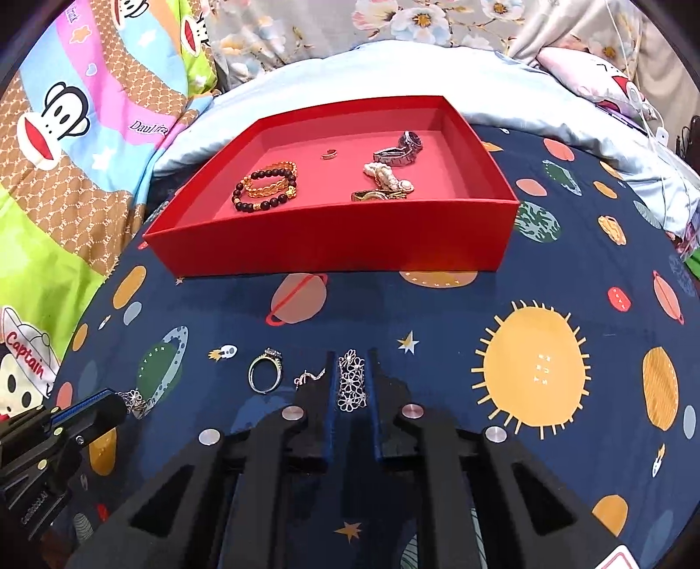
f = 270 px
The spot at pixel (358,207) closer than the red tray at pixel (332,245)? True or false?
true
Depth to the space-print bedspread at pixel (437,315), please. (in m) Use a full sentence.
From where the picture was taken, the space-print bedspread at pixel (437,315) is about 0.137 m away.
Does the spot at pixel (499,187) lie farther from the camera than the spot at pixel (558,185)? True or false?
false
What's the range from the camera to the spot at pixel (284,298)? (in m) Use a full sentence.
The depth of the spot at pixel (284,298) is 0.162 m.
